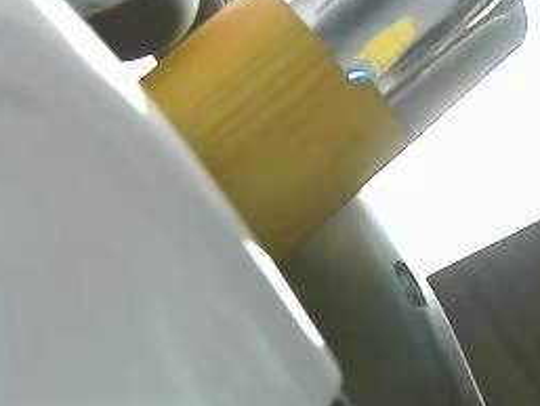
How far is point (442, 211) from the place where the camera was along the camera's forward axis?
2.339ft

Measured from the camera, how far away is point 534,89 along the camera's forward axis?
0.606 metres

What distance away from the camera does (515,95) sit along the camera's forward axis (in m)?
0.606

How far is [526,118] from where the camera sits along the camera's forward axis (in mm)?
632

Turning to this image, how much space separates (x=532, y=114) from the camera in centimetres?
63.1
